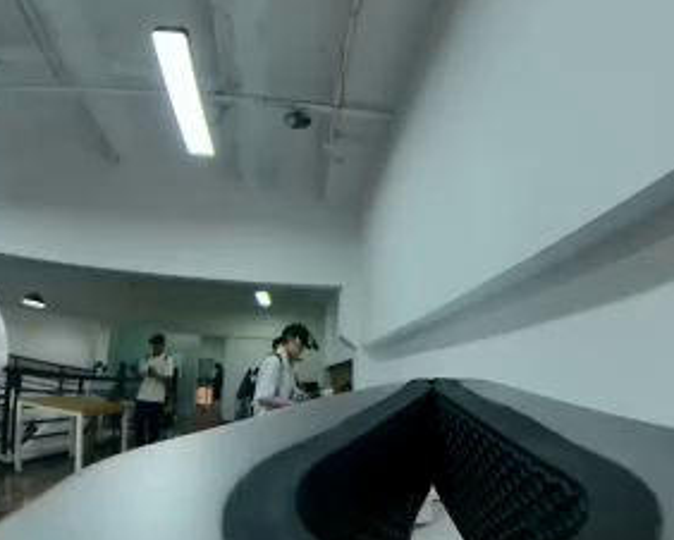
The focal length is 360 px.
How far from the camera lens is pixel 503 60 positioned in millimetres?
967

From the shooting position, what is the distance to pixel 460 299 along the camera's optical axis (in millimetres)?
1386

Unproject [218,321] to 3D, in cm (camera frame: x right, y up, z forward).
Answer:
(-186.7, -82.5, 586.4)

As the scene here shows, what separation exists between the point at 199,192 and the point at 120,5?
2.021m

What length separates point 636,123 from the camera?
1.561 feet

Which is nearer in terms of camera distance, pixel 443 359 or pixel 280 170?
pixel 443 359

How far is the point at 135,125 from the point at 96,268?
1.442 m

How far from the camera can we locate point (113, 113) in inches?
120.10

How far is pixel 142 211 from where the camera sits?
3.681 m

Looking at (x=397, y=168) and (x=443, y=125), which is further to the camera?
(x=397, y=168)

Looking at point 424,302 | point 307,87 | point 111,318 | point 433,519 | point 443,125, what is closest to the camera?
point 433,519

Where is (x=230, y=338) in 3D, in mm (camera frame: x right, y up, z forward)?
(-1672, -1077, 5839)

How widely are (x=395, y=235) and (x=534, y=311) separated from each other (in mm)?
1325

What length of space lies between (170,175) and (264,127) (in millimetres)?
1458

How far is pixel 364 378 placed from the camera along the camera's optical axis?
3.567m

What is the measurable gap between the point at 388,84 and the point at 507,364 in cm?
197.0

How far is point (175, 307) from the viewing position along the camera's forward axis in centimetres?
582.8

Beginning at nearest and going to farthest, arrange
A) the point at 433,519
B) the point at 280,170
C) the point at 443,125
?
the point at 433,519, the point at 443,125, the point at 280,170

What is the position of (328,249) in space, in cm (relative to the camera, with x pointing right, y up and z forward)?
(-9.1, 20.7, 379.7)

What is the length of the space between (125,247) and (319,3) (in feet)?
9.721

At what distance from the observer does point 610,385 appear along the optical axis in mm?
729

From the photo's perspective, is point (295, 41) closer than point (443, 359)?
No

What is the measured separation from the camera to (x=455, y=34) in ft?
4.448
